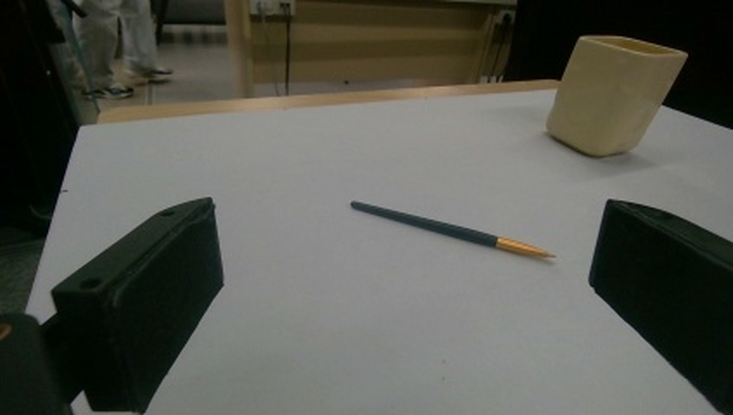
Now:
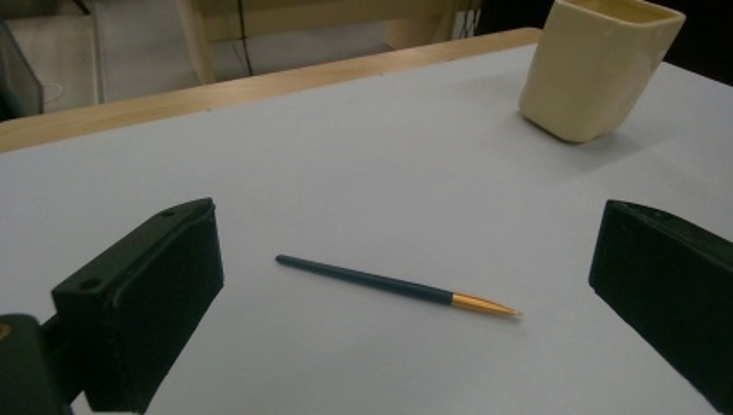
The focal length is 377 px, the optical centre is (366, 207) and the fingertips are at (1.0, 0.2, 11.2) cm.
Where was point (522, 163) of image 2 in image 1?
[550, 167]
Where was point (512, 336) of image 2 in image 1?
[548, 272]
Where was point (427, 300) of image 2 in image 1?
[475, 242]
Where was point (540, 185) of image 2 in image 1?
[566, 182]
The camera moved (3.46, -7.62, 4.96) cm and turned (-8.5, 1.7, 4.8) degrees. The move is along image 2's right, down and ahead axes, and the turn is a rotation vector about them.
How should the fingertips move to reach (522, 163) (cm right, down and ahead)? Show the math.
Match in image 1: (550, 167)
Lens distortion: small
Corrected for the turn = (550, 167) rotated by (8.5, -1.7, -4.8) degrees = (535, 95)
Parallax in y = 95 - 163 = -68 px
Pixels from centre = 95 - 207 = -112 px
Depth = (focal length * move down - pixels from centre * move ahead) / parallax = (377 * (-7.62) - (-112) * 4.96) / (-68) = (-2872.74 - (-555.52)) / (-68) = -2317.22 / (-68) = 34.1 cm
Right of the camera = (x - centre x) * depth / focal length = (522 - 366) * 34.1 / 377 = 14.1 cm
Down from the camera = (y - centre y) * depth / focal length = (163 - 207) * 34.1 / 377 = -4.0 cm
Offset = (right, down, depth) - fingertips = (14.1, -4.0, 34.1) - (1.0, 0.2, 11.2) = (13.1, -4.2, 22.9) cm
Between the fingers? no
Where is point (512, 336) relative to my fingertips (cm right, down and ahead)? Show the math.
Match in image 1: (548, 272)
Lens distortion: small
Corrected for the turn = (548, 272) rotated by (8.5, -1.7, -4.8) degrees = (535, 200)
Parallax in y = 200 - 336 = -136 px
Pixels from centre = 200 - 207 = -7 px
Depth = (focal length * move down - pixels from centre * move ahead) / parallax = (377 * (-7.62) - (-7) * 4.96) / (-136) = (-2872.74 - (-34.72)) / (-136) = -2838.02 / (-136) = 20.9 cm
Right of the camera = (x - centre x) * depth / focal length = (512 - 366) * 20.9 / 377 = 8.1 cm
Down from the camera = (y - centre y) * depth / focal length = (336 - 207) * 20.9 / 377 = 7.2 cm
Offset = (right, down, depth) - fingertips = (8.1, 7.2, 20.9) - (1.0, 0.2, 11.2) = (7.1, 7.0, 9.7) cm
Between the fingers? no
